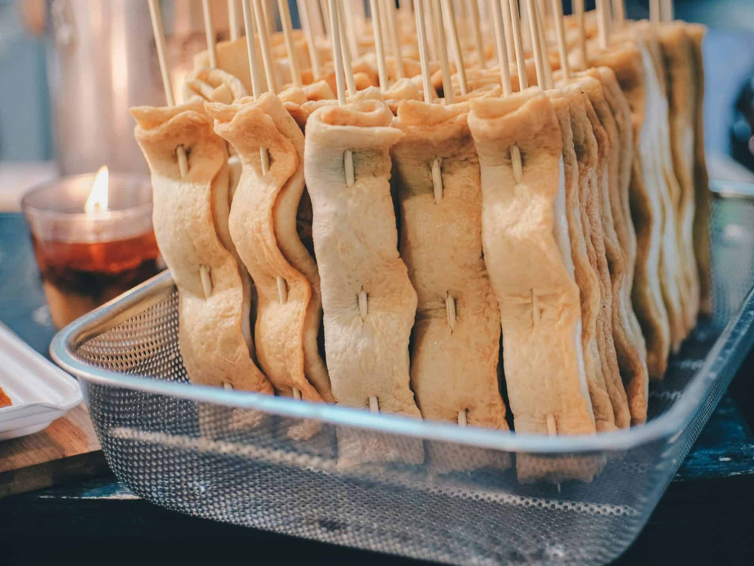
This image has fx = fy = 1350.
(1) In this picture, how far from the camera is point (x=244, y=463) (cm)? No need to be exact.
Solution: 61
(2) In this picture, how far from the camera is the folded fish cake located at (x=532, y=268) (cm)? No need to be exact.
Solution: 61
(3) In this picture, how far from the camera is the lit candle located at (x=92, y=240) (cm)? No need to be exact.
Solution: 80
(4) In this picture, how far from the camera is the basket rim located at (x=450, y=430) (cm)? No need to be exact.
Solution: 54
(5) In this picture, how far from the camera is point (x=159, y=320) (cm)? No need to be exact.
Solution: 71
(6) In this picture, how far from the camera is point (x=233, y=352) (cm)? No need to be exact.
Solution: 67
